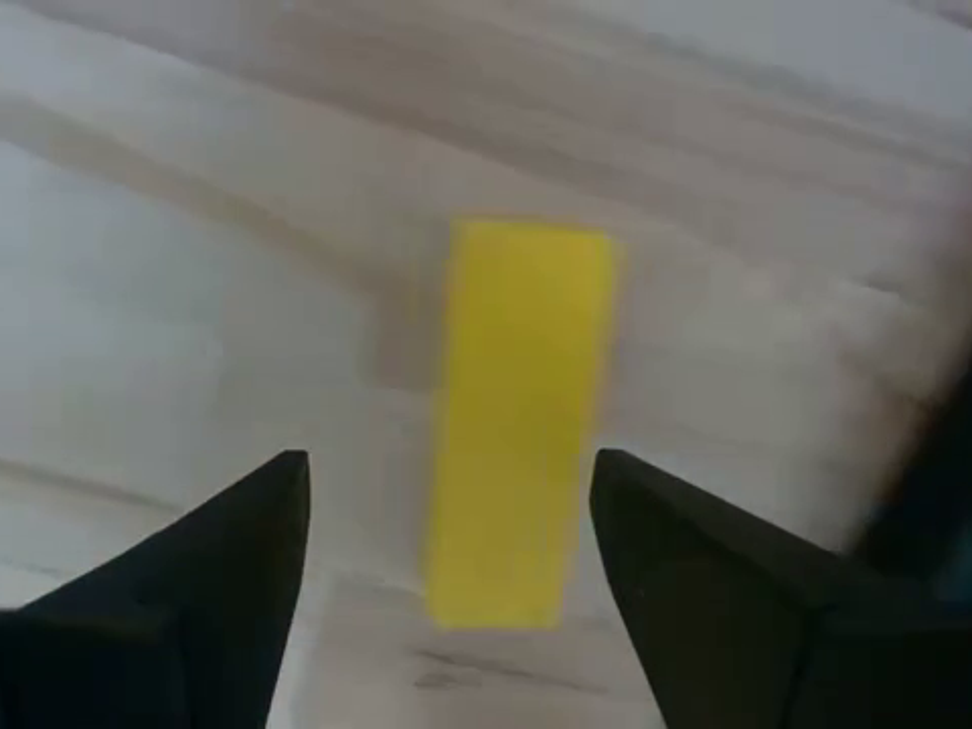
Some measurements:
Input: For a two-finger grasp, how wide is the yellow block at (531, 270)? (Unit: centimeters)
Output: Around 3.0cm across.
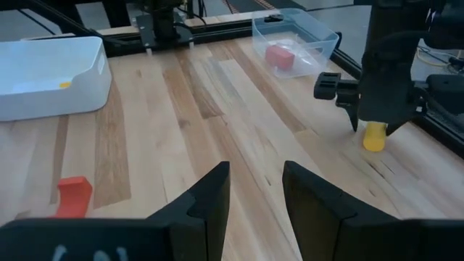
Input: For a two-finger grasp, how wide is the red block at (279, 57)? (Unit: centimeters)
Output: Around 3.8cm across.
